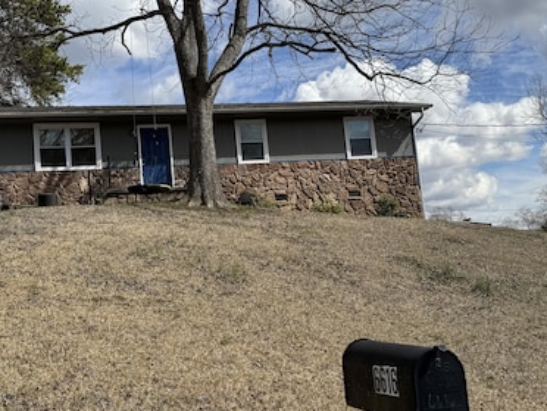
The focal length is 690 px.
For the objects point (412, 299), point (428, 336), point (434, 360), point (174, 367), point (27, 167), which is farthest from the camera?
point (27, 167)

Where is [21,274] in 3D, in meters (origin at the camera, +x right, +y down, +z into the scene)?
(-2.74, 0.75, 7.25)

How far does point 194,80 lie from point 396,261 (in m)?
5.68

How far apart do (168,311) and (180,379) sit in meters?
1.67

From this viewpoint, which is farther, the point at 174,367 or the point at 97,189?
the point at 97,189

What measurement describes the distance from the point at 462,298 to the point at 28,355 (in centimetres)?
537

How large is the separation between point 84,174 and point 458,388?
1607cm

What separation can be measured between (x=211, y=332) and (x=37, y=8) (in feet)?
36.0

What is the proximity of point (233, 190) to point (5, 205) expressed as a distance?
560 centimetres

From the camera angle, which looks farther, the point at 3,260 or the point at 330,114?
the point at 330,114

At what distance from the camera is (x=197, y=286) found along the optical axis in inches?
296

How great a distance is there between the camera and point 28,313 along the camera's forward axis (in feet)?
19.8

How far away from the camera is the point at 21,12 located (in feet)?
58.1

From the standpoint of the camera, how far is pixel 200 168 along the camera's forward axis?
13.4m

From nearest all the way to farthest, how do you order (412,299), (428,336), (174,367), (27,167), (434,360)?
(434,360) < (174,367) < (428,336) < (412,299) < (27,167)

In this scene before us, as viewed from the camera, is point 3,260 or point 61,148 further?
point 61,148

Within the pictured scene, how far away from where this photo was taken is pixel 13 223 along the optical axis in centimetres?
1016

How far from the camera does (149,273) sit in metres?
7.81

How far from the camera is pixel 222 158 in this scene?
17.6m

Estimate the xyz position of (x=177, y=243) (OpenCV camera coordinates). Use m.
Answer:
(-1.32, 0.52, 9.30)

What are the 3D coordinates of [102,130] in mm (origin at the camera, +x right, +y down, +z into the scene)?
(-4324, -1894, 17009)

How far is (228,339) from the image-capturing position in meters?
5.95

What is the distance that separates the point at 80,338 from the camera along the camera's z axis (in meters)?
5.56
